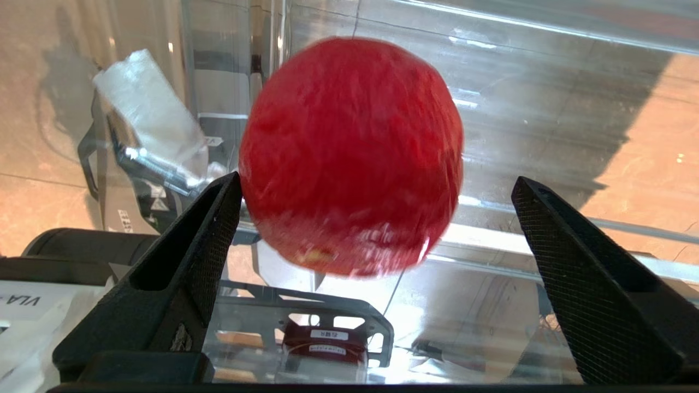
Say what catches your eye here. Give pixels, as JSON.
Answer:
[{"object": "round red fruit", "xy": [353, 155]}]

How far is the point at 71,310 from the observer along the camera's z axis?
368 millimetres
